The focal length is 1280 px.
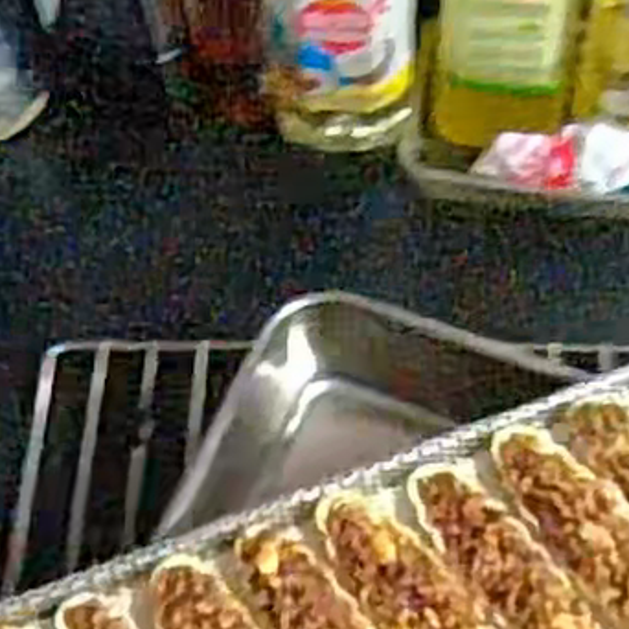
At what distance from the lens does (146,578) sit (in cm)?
49.8

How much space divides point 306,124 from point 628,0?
0.18 m

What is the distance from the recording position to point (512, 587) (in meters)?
0.47

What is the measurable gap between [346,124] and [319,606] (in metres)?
0.33

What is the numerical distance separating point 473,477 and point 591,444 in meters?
0.05

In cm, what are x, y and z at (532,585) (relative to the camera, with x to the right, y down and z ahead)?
(8.1, 10.0, 46.9)

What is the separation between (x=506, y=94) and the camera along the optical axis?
2.284 feet

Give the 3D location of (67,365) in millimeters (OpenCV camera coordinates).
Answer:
(-125, 26, 655)

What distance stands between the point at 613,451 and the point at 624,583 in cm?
5.8

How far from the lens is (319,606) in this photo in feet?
1.55

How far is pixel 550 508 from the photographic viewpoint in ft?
1.60

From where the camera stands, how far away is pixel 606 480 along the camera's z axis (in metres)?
0.49

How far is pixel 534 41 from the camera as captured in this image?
25.30 inches

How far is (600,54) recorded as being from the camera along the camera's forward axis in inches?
25.87

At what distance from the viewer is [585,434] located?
511mm

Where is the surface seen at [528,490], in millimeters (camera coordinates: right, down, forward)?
(84, 69, 495)
